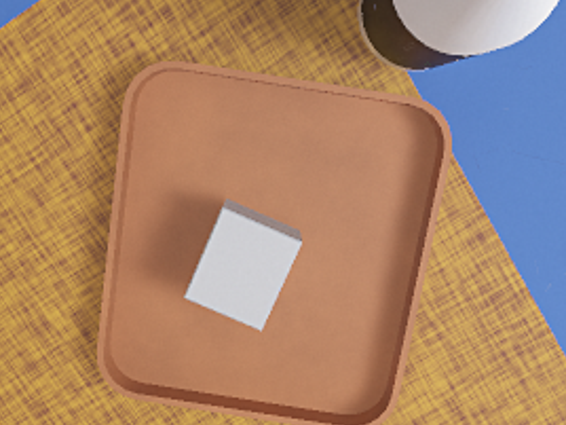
Question: Calculate the distance from the block at (243, 265) to the tray at (303, 180). In inches, please.
Answer: ~2.5 inches

Question: Could you work out the distance between pixel (91, 282) and pixel (79, 206)? In inches, please.
Answer: ~1.8 inches

Question: In three-dimensional space, how far apart are pixel (148, 404) and pixel (129, 102)? In inches, please.
Answer: ~7.1 inches

Question: Estimate the true distance between pixel (315, 220) and pixel (529, 368). In inches, please.
Answer: ~6.1 inches

